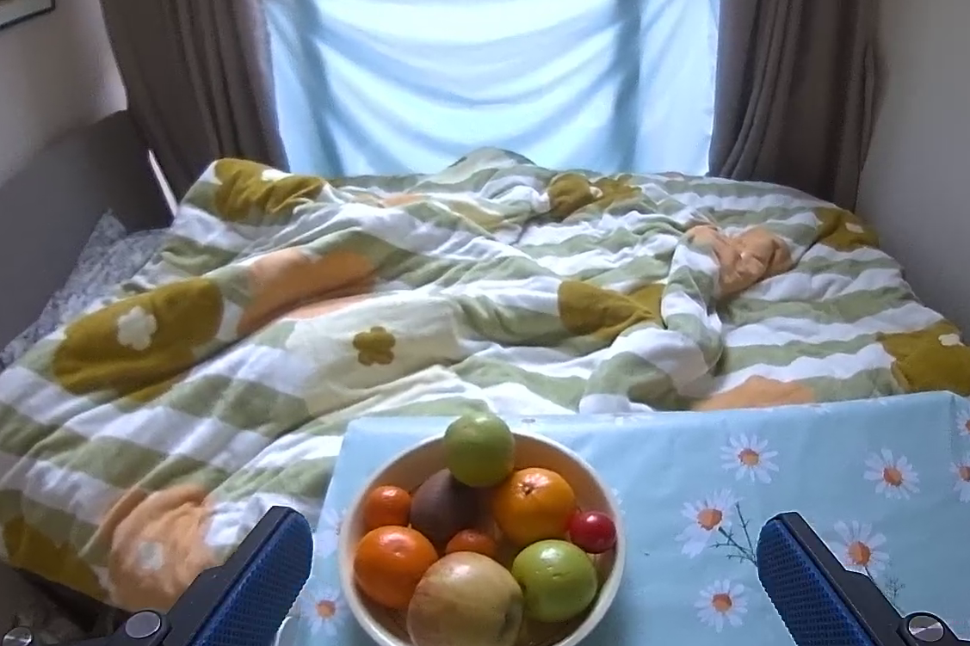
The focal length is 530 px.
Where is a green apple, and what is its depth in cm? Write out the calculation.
Pixel: (479, 448)
Endpoints: (478, 411), (478, 488)
Span in pixels = 488 - 411 = 77 px
Actual span: about 5.3 cm
Depth = focal length * actual span / span in pixels = 530 * 5.3 / 77 = 36.5 cm
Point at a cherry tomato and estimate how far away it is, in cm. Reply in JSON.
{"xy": [594, 530], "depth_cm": 33.6}
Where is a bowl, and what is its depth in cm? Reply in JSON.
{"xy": [361, 609], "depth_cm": 30.4}
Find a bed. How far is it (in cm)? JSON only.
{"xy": [454, 299], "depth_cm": 84.5}
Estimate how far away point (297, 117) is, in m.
1.365
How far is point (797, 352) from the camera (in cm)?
79.1
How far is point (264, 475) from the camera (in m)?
0.644
